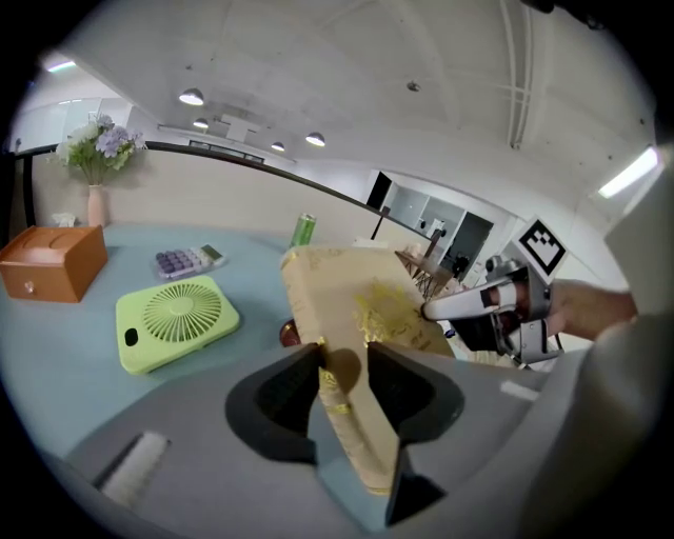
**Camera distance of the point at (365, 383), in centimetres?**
10.0

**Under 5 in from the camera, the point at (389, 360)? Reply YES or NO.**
YES.

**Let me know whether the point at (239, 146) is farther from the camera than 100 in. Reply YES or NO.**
YES.

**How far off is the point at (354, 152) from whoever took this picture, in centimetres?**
372.1

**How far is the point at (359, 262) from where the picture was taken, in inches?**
5.7

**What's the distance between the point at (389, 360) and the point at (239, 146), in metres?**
7.229

